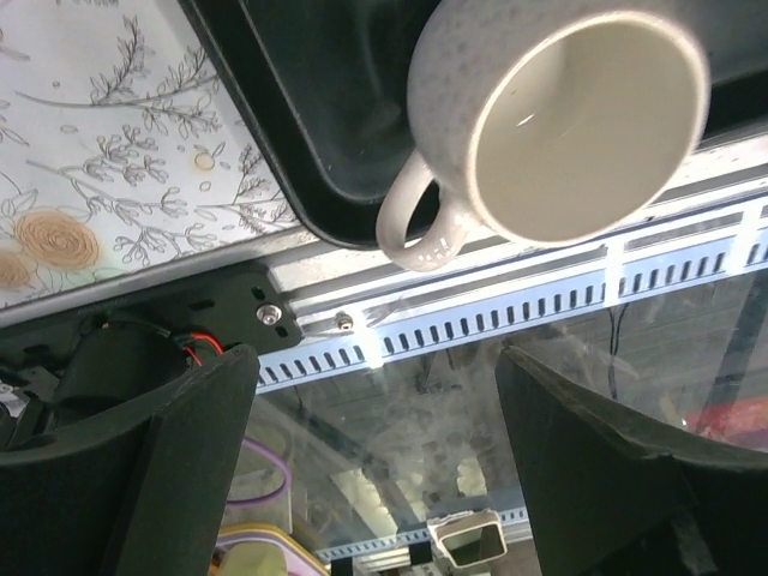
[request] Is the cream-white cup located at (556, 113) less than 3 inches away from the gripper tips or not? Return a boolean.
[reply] false
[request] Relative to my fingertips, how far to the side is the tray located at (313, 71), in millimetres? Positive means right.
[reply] -28
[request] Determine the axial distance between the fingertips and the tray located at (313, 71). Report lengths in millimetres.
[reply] 125
